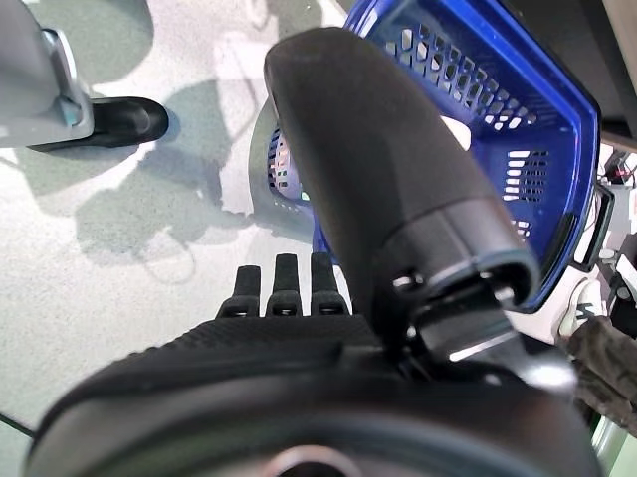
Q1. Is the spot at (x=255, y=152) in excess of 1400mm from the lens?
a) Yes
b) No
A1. b)

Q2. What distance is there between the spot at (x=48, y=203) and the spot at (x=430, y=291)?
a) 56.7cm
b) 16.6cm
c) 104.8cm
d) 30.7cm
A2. a)

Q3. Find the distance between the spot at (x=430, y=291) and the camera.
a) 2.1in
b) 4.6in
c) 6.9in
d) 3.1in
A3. a)

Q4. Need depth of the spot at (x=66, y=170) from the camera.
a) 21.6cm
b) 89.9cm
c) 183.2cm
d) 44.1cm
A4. d)

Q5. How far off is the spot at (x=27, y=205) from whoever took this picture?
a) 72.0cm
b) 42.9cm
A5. b)

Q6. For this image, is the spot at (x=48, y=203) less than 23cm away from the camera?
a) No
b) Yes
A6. a)

